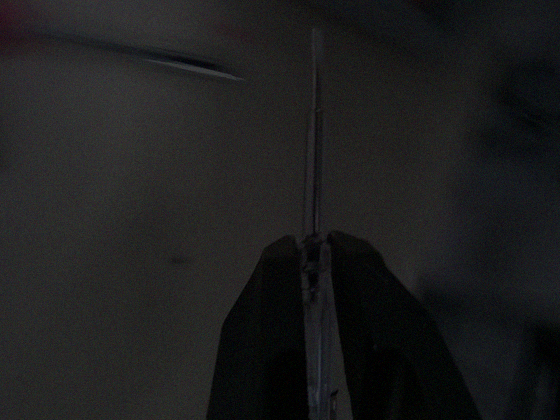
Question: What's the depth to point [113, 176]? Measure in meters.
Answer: about 0.133 m

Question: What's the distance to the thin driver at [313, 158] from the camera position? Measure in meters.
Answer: about 0.132 m

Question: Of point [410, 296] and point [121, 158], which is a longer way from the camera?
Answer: point [121, 158]

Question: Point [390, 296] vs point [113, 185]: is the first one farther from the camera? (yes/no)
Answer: no

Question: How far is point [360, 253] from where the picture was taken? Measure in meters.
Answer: about 0.080 m

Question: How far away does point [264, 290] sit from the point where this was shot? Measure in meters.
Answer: about 0.071 m

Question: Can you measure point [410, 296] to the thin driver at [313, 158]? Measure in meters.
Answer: about 0.075 m

